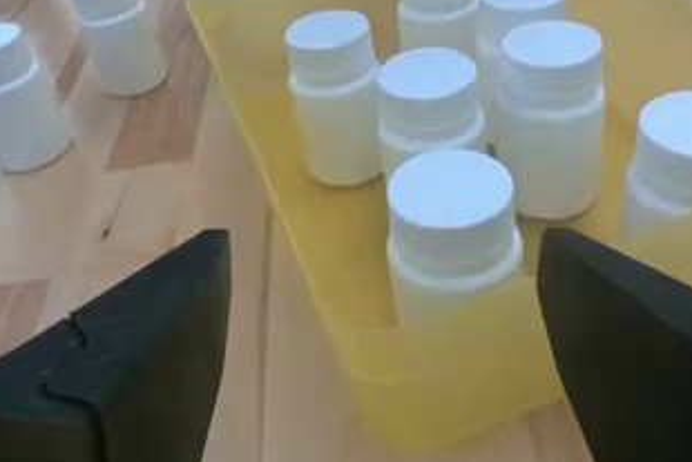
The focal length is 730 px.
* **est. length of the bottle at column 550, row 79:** 3.0 inches
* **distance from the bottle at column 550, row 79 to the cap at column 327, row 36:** 3.6 inches
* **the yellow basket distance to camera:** 7.7 inches
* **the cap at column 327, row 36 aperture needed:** 1.4 inches
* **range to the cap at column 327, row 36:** 11.7 inches
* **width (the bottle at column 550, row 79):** 1.5 inches
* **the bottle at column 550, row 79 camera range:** 10.0 inches
